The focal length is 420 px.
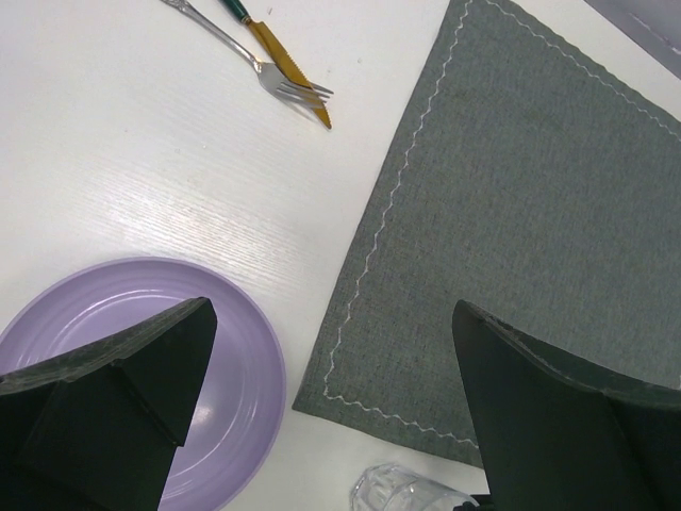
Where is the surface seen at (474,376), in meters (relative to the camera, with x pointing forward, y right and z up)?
(0.124, 0.039, -0.035)

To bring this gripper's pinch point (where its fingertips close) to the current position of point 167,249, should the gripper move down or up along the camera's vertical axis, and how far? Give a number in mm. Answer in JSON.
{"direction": "up", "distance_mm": 24}

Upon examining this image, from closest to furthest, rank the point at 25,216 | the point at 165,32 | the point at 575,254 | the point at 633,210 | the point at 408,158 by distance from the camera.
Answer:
1. the point at 25,216
2. the point at 165,32
3. the point at 408,158
4. the point at 575,254
5. the point at 633,210

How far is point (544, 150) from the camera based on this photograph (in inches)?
18.44

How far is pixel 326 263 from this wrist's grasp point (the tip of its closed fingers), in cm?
22.2

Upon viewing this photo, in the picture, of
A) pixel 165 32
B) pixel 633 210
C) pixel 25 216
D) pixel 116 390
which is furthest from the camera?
pixel 633 210

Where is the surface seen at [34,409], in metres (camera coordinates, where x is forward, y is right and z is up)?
(0.065, -0.049, -0.024)

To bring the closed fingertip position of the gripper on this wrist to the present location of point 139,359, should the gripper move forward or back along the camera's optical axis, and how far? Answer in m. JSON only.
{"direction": "back", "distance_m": 0.053}

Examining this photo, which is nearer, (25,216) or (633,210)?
(25,216)

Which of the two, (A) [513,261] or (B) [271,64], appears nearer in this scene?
(B) [271,64]

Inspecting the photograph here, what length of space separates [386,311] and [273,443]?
0.490 feet

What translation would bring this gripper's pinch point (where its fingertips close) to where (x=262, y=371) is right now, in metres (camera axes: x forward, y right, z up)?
(0.188, -0.063, -0.074)

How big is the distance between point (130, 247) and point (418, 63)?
321 millimetres

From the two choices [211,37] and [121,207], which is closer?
[121,207]

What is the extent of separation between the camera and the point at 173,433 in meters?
0.116

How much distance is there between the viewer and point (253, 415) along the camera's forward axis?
0.335 meters

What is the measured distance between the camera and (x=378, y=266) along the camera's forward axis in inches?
15.25

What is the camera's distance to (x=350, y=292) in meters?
0.376

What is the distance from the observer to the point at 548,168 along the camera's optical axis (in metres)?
0.469

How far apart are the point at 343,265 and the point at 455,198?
14.1 cm

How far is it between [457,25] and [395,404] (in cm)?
39.3

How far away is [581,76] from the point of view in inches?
19.54

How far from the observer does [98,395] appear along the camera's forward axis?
0.081 meters

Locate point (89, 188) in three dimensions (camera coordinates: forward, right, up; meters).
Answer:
(0.310, -0.192, 0.053)

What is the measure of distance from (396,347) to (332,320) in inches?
2.69

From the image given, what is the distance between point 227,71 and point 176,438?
1.044 ft

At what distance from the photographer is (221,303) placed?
1.084 feet
